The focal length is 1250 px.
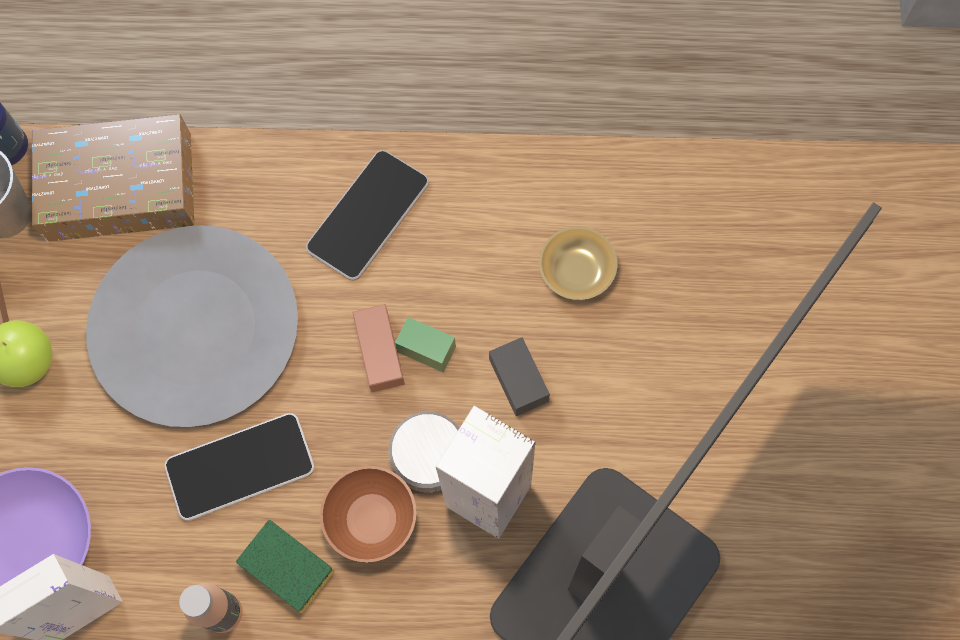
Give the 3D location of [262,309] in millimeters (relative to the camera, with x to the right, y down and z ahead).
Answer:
(-251, -12, 1445)

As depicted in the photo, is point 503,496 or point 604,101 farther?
point 604,101

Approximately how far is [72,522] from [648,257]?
0.713 meters

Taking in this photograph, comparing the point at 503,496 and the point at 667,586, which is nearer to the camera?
the point at 503,496

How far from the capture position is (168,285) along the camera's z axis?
1.460m

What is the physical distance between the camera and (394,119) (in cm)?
245.5

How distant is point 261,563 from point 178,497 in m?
0.125

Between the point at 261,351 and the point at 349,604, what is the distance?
11.89 inches

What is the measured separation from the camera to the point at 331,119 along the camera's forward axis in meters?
2.458

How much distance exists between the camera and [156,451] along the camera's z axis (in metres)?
1.403

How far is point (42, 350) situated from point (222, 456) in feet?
0.761

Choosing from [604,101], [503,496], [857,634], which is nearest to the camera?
[503,496]

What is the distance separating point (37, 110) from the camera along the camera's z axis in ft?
8.129

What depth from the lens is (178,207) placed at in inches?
56.62

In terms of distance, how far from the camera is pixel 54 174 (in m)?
1.454

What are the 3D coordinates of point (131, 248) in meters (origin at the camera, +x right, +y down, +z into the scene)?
(-0.412, -0.085, 1.480)

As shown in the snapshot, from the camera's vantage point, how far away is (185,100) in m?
2.478

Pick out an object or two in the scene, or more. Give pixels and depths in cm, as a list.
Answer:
- can (421,449): 136.1 cm
- sponge (285,566): 133.5 cm
